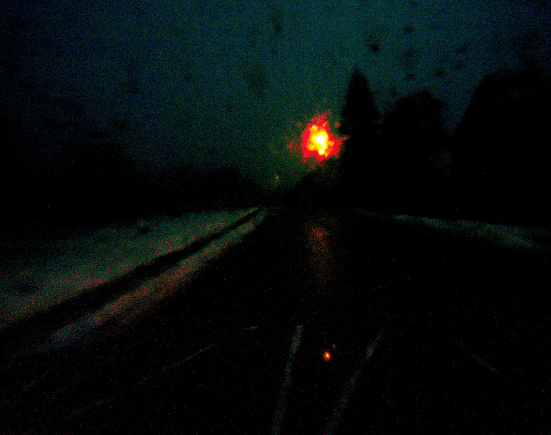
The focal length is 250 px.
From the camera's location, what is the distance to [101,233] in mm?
21375

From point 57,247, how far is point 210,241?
34.0 feet

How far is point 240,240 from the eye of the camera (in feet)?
30.8

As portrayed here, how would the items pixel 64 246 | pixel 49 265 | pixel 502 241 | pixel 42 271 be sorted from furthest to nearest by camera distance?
pixel 64 246
pixel 49 265
pixel 42 271
pixel 502 241

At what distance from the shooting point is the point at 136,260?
6630 mm

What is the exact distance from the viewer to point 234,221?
52.8ft

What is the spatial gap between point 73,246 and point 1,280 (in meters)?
7.77

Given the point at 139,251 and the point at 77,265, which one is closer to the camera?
the point at 77,265

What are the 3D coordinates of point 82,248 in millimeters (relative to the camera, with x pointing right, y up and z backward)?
(-8817, -1347, -12804)

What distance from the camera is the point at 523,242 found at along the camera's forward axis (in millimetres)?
6197

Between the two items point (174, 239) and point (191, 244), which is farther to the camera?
point (174, 239)

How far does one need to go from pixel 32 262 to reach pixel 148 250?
17.5 ft

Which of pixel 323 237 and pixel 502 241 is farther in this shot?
pixel 323 237

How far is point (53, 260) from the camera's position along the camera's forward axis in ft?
32.7

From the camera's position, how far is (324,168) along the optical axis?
5104 centimetres

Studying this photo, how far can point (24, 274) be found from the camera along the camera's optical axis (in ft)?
24.5

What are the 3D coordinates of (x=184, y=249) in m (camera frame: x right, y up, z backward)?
(-2.74, -0.94, -8.14)

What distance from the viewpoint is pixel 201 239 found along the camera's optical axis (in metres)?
9.83

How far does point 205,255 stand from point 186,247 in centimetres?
160

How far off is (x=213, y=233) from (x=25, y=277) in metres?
5.69

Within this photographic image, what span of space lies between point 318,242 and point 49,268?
7.62 meters

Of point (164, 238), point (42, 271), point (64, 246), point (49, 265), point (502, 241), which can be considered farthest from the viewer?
point (64, 246)

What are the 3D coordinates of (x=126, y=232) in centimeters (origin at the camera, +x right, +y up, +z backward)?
(-1068, -101, -1976)
